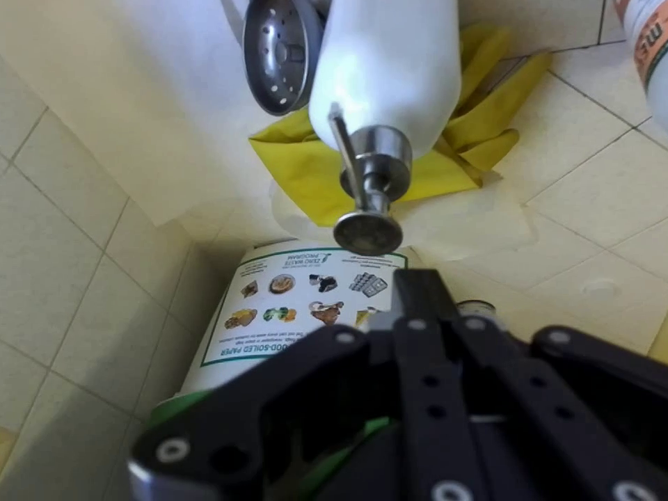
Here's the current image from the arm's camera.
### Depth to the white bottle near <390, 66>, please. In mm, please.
227 mm

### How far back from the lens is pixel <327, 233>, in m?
0.503 m

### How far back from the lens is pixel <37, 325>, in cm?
37.4 cm

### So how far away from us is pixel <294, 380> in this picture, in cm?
10.4 cm

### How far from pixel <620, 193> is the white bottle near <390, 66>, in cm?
31.1 cm

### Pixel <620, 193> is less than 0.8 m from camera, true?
yep

